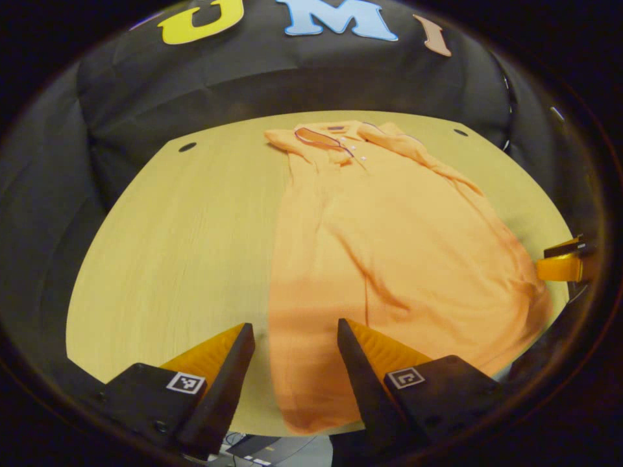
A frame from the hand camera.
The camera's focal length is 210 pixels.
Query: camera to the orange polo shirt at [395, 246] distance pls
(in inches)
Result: 8.7 in.
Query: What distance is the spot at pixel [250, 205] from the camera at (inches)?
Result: Somewhere near 11.4 in.
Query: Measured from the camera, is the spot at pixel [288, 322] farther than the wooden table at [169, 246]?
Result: no
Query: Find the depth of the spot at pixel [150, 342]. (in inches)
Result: The depth is 6.0 in.
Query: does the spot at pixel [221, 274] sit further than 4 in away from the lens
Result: yes
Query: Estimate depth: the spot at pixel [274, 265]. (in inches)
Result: The spot at pixel [274, 265] sits about 8.7 in away.
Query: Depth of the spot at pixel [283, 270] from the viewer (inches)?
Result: About 8.5 in from the camera.
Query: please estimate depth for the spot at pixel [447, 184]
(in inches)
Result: Roughly 11.7 in.
